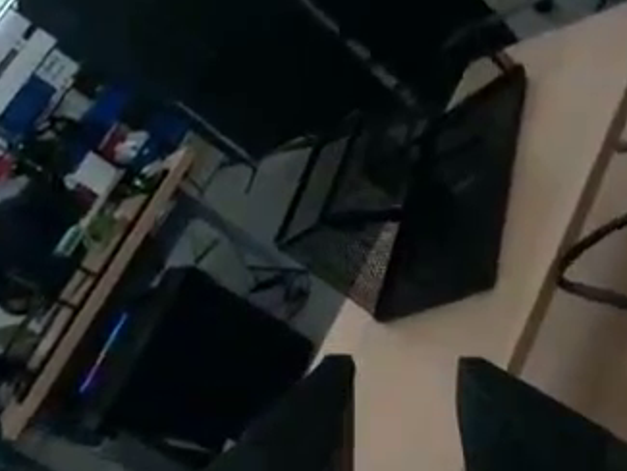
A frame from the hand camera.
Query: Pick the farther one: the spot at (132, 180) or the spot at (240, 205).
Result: the spot at (240, 205)
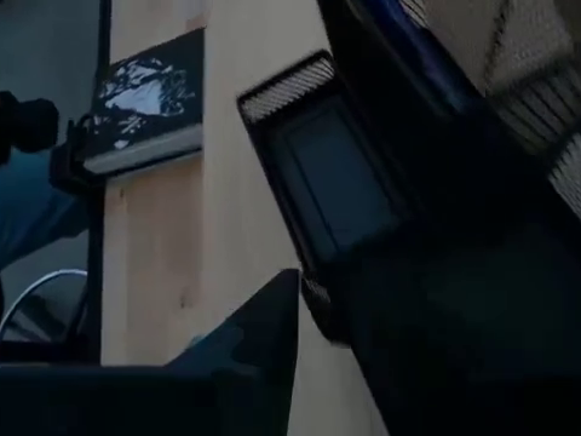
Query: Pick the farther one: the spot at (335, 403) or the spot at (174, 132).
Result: the spot at (174, 132)
